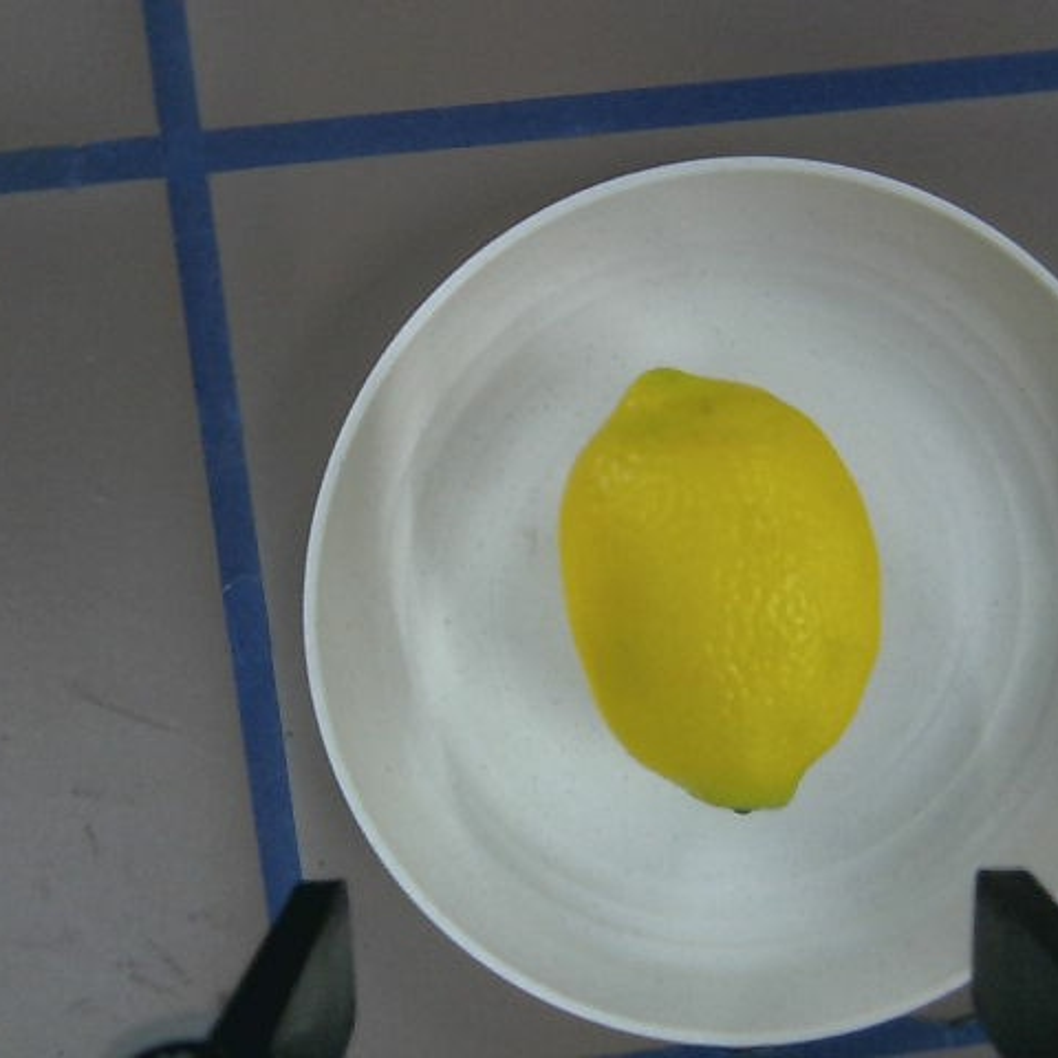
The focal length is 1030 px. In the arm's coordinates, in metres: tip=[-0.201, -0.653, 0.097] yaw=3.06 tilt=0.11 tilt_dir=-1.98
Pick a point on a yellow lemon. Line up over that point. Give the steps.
Yellow lemon: at (719, 560)
Spot straight below the gripper: (616, 762)
Error right in the picture: about 0.016 m
Error up in the picture: about 0.051 m
Picture right, in the arm's axes = (cos(yaw), sin(yaw)) = (cos(3.06), sin(3.06)) = (-0.997, 0.082)
Picture up, in the arm's axes = (-sin(yaw), cos(yaw)) = (-0.082, -0.997)
Move = error right * picture right + error up * picture up = 0.016 * (-0.997, 0.082) + 0.051 * (-0.082, -0.997) = (-0.020, -0.050) m
Target = tip + move = (-0.201, -0.653) + (-0.020, -0.050) = (-0.221, -0.703) m
Length of the move = sqrt((-0.020)^2 + (-0.050)^2) = 0.054 m
Already lined up (within 0.02 m)? 0.054 >= 0.02, so no
